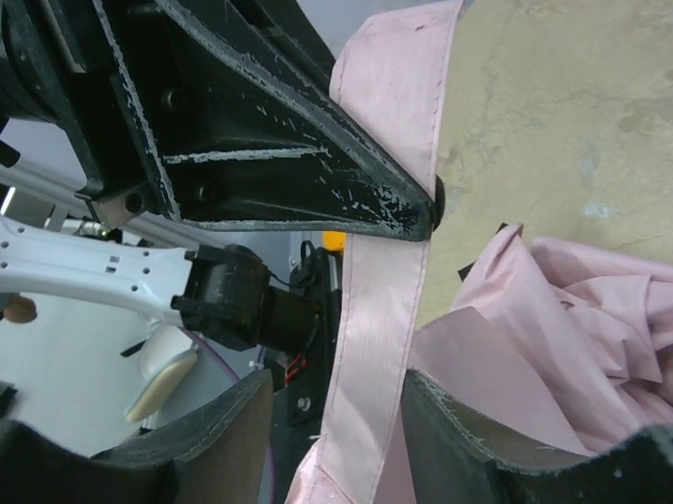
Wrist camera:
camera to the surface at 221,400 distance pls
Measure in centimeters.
10.4 cm.

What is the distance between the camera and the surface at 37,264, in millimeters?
It's 395 mm away.

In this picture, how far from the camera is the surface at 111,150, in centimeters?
Maybe 14.1 cm.

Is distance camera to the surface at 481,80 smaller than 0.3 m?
No.

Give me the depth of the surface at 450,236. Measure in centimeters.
Roughly 39.3 cm.

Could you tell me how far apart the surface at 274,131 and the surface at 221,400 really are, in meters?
Looks like 0.072 m.

